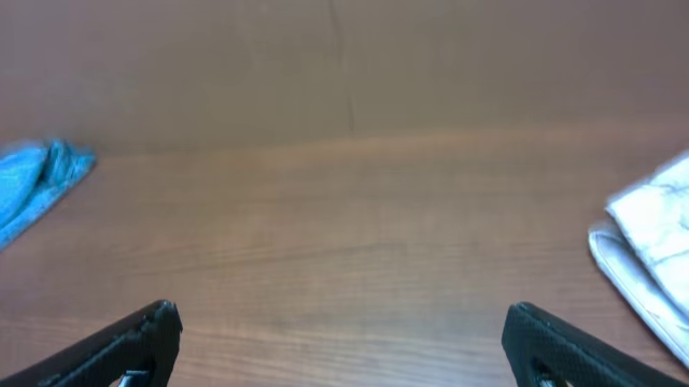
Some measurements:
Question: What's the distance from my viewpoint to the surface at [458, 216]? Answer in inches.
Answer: 17.2

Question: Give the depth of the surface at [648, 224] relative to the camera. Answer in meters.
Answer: 0.309

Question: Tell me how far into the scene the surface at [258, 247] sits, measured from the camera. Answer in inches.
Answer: 17.9

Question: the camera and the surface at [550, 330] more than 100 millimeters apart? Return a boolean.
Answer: False

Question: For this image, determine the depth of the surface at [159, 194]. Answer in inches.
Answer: 23.5

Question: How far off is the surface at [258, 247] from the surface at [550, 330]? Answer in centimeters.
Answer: 41.1

